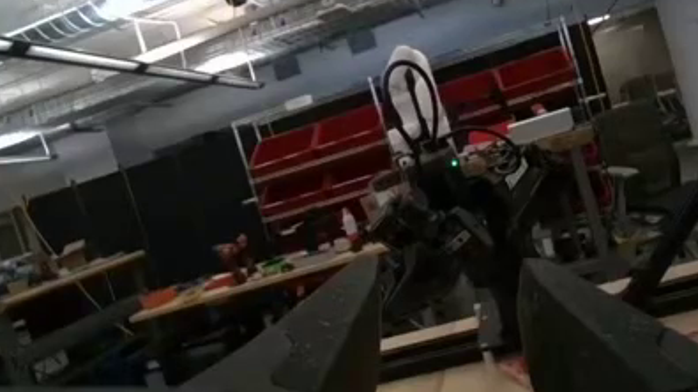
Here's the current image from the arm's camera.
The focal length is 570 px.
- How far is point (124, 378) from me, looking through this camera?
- 3.49 m
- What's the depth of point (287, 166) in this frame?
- 3.82 m
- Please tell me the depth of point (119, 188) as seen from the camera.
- 4.51 m
